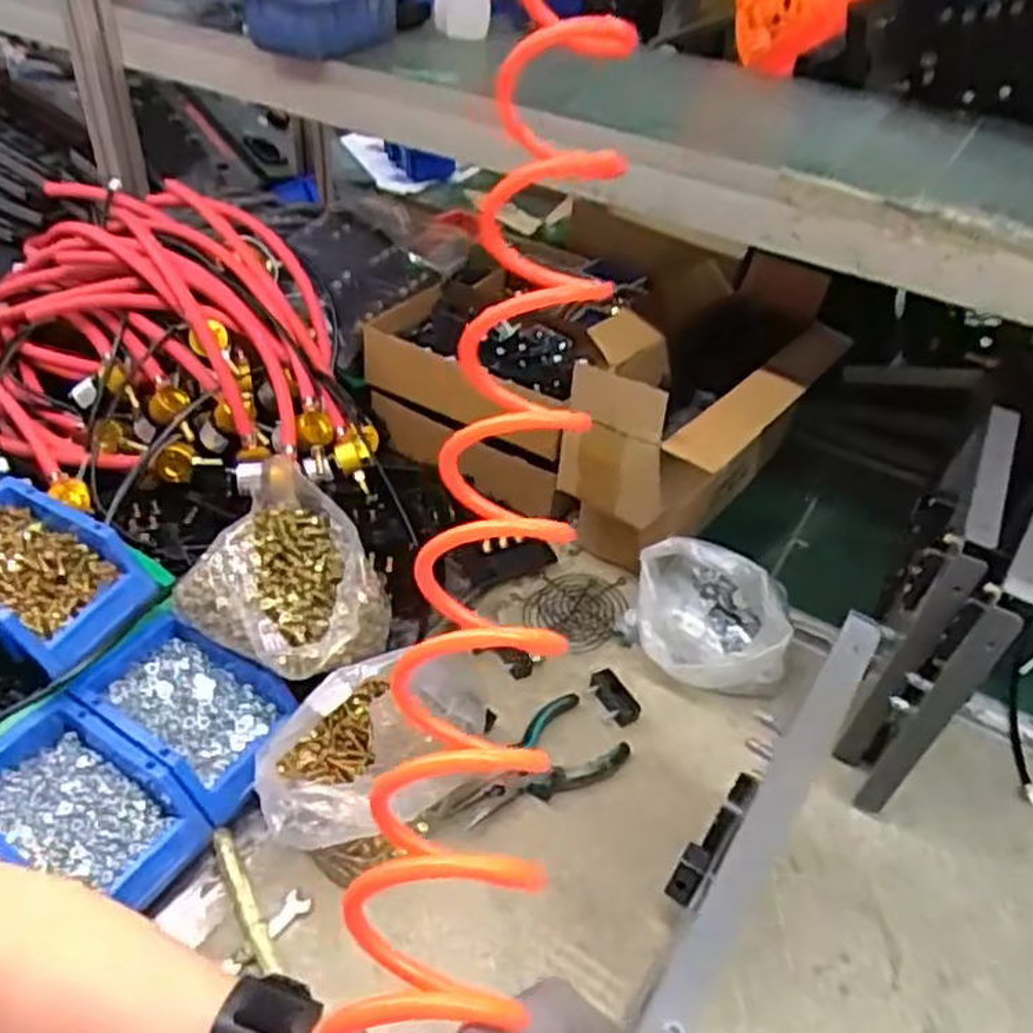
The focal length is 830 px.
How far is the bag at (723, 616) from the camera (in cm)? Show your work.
Endpoints: (714, 544), (714, 692)
Real size ≈ 13.5 cm
Size in pixels = 692 - 544 = 148 px
Depth = focal length × real size / size in pixels = 830 × 13.5 / 148 = 75.7 cm
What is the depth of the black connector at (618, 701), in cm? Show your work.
Endpoints: (594, 672), (634, 722)
Real size ≈ 5.7 cm
Size in pixels = √((634 - 594)² + (722 - 672)²) = 64 px
Depth = focal length × real size / size in pixels = 830 × 5.7 / 64 = 73.9 cm
